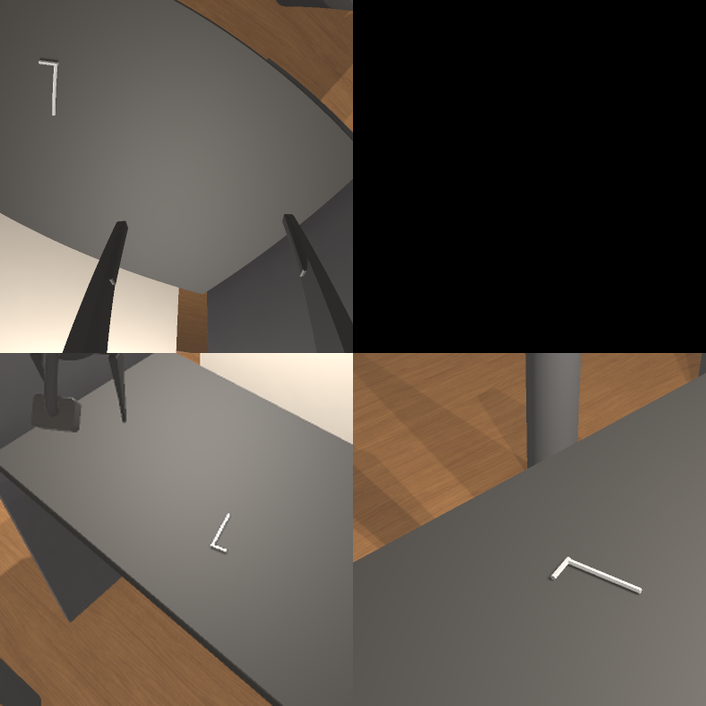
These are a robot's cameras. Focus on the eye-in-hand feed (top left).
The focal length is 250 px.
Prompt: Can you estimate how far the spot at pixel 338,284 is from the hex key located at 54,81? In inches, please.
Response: 20.5 inches

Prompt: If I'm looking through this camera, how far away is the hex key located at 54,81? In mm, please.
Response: 296 millimeters

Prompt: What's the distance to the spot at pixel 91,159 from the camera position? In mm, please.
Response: 377 millimeters

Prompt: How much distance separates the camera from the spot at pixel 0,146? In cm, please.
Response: 37.1 centimeters

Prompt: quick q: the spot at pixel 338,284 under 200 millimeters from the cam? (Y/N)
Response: N

